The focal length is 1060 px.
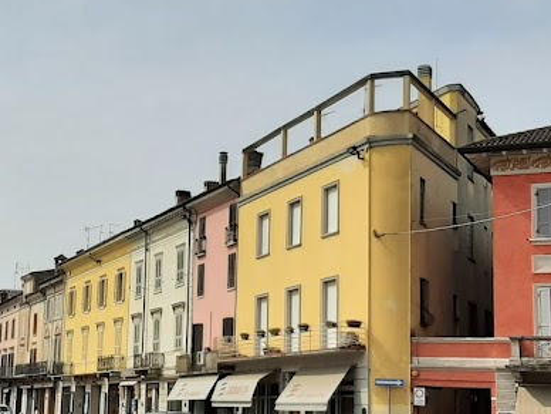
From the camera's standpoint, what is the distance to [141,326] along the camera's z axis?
4954 cm

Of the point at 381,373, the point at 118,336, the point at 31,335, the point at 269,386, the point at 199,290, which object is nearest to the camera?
the point at 381,373

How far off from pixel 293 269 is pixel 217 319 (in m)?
6.75

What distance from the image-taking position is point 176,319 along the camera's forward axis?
45.4 metres

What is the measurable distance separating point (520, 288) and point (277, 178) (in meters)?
10.4

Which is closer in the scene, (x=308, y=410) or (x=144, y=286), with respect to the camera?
(x=308, y=410)

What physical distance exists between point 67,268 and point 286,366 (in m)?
29.4

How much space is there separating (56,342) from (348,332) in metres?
34.7

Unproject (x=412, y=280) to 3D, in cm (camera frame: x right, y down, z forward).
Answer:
(390, 215, 3187)

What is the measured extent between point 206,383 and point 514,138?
1498 cm

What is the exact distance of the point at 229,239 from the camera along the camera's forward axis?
41.1 metres

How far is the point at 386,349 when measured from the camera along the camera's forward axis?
103ft

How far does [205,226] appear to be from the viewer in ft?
145

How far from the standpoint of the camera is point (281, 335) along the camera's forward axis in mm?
35738

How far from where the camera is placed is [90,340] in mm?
56416

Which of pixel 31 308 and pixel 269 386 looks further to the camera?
pixel 31 308

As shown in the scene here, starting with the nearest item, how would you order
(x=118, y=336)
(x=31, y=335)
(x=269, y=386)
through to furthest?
1. (x=269, y=386)
2. (x=118, y=336)
3. (x=31, y=335)

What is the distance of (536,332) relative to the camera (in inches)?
1178

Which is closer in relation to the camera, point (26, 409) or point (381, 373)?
point (381, 373)

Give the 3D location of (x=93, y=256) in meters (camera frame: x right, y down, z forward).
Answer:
(-9.82, 2.69, 56.86)

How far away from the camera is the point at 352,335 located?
104 ft

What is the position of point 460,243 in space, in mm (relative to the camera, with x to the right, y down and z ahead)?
(5884, 1199, 35724)

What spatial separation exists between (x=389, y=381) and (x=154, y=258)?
2034cm
